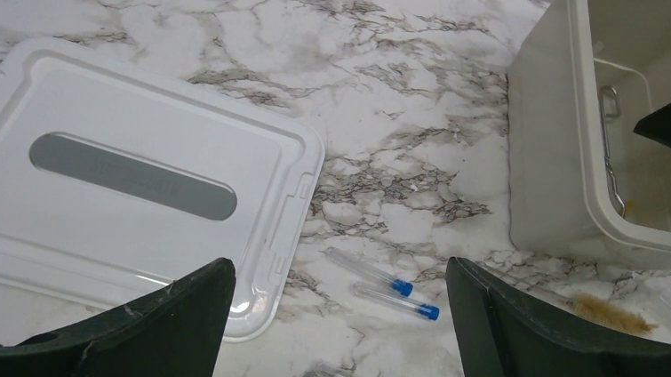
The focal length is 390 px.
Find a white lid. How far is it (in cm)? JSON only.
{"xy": [99, 230], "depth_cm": 31.0}
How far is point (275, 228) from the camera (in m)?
0.345
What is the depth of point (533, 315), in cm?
8.9
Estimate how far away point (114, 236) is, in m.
0.312
